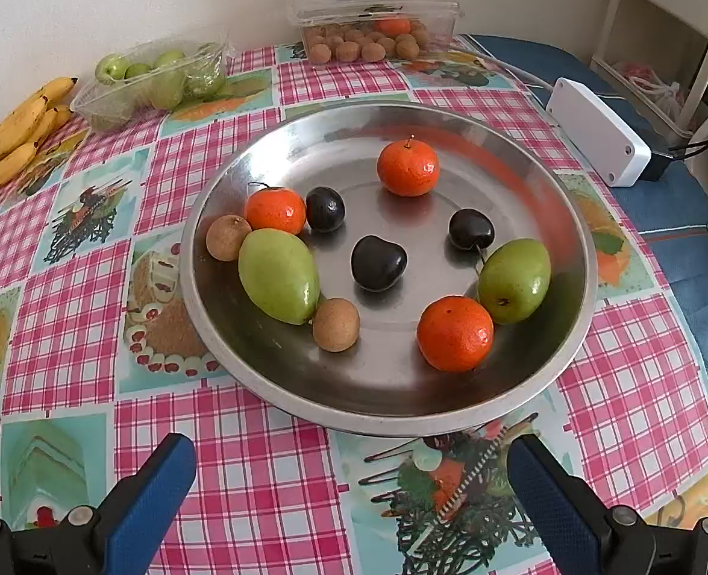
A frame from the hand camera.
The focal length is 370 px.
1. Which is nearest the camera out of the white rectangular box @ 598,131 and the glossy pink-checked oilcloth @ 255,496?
glossy pink-checked oilcloth
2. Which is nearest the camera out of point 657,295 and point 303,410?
point 303,410
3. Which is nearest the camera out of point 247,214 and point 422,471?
point 422,471
